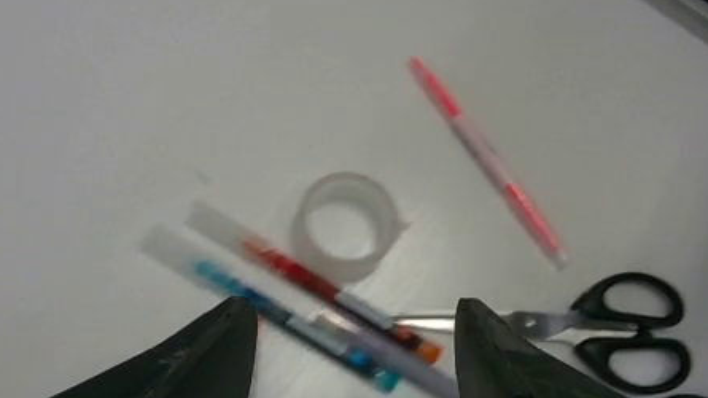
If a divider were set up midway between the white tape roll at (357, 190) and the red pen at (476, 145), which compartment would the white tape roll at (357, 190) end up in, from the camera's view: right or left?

Left.

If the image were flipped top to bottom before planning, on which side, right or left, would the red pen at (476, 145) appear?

Right.

